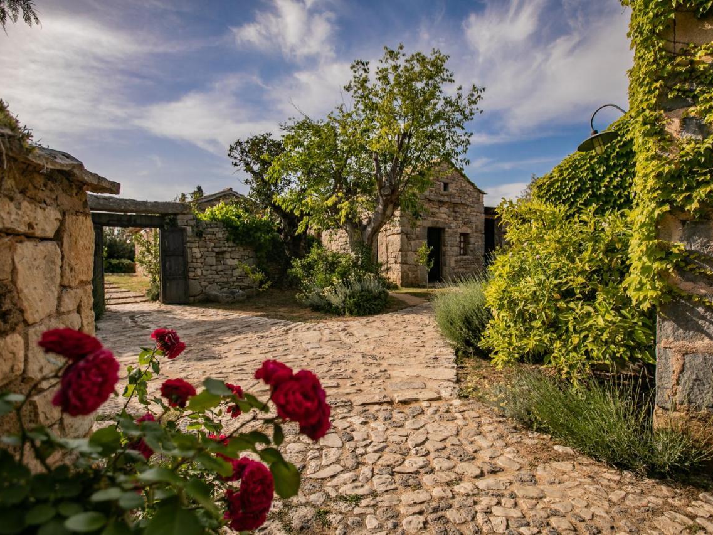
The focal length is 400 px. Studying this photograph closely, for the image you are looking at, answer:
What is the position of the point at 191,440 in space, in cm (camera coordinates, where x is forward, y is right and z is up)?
(103, -42, -44)

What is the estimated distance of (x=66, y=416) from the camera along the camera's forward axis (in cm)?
170

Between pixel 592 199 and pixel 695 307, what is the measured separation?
285cm

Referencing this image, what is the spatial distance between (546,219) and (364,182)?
6791 mm

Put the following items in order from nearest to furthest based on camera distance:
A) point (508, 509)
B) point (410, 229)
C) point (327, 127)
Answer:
point (508, 509), point (327, 127), point (410, 229)

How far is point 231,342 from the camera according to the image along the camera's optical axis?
6250 millimetres

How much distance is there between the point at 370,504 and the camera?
2188mm

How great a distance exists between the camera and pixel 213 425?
1.67 metres

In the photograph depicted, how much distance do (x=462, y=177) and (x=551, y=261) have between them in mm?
11458

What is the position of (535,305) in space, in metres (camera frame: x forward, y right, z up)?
(3.53, 1.60, -0.33)

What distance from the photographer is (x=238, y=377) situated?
4.30 metres

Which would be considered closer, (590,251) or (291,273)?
(590,251)

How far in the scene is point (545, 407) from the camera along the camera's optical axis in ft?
9.73

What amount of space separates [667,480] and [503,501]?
41.6 inches

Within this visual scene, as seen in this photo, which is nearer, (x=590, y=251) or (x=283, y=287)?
(x=590, y=251)

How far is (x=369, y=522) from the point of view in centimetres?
204

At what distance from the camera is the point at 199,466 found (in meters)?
2.20

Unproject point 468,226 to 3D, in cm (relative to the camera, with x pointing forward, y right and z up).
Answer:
(1465, 413, 151)

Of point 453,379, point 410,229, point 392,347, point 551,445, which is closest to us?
point 551,445

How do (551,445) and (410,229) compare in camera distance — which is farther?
(410,229)

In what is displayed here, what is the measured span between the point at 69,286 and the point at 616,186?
5.40 meters

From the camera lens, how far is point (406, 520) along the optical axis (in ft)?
6.76

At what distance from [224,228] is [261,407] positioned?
11.1 metres
